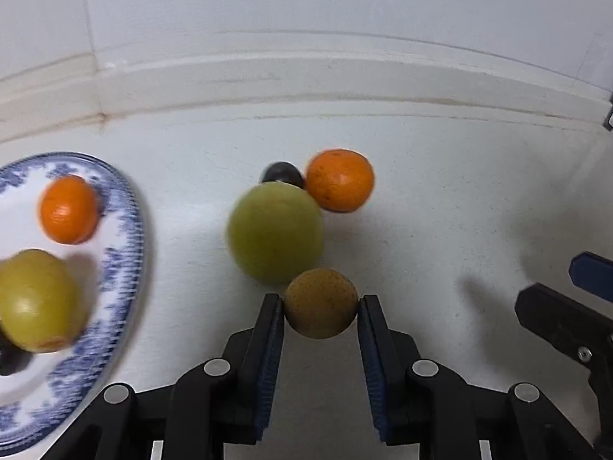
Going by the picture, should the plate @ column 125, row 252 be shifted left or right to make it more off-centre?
left

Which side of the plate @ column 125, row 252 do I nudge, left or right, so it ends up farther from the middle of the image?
right

